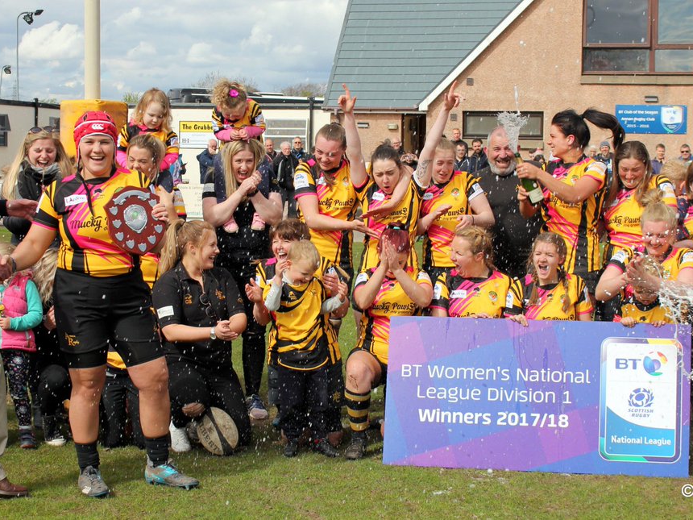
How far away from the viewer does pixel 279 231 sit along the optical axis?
6219 mm

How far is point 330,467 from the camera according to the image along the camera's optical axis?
5597 mm

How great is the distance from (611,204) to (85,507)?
154 inches

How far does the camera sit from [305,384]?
5951 millimetres

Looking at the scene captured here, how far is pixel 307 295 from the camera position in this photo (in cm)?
600

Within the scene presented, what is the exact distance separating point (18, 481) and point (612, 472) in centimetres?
350

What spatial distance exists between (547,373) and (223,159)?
9.19ft

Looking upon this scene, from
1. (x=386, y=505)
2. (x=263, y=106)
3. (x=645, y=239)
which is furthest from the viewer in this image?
(x=263, y=106)

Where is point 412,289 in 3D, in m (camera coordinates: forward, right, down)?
(5.93, 0.42, 0.19)

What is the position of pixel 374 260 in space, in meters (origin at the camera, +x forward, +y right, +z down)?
(6.28, 0.19, 0.00)

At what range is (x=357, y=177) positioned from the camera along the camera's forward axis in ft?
21.4

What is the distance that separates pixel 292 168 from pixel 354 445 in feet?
13.0

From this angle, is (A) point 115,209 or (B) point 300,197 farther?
(B) point 300,197

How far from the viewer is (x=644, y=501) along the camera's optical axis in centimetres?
504

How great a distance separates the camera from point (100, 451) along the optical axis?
598 centimetres

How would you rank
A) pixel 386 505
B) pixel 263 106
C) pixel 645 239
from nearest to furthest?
pixel 386 505 → pixel 645 239 → pixel 263 106

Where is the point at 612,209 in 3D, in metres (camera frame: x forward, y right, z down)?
(6.30, 1.81, -0.35)

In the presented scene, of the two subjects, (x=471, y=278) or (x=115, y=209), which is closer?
(x=115, y=209)

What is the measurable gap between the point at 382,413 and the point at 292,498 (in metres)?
1.84

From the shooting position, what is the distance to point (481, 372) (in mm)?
5702

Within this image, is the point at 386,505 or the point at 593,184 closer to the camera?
the point at 386,505

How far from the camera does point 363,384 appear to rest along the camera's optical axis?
19.4 feet

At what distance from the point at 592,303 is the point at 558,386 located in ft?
2.36
